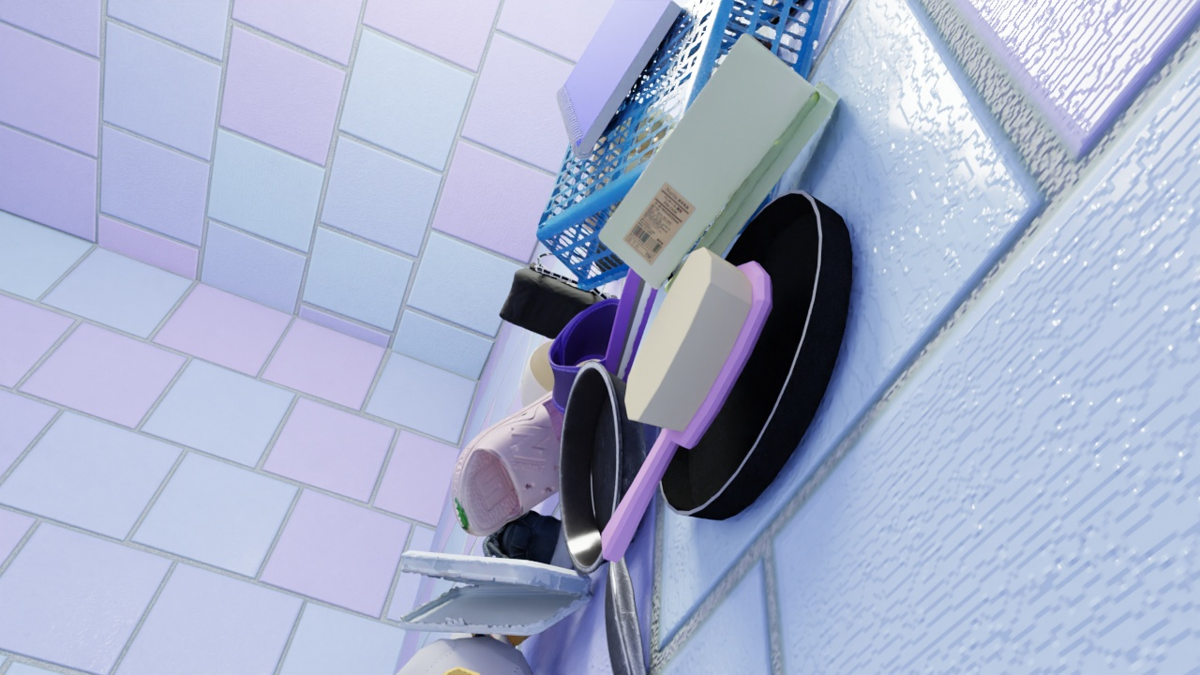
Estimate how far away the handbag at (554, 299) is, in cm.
114.9
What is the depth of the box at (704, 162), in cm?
64.9
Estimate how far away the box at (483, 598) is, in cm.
82.8
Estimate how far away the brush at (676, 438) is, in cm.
57.1
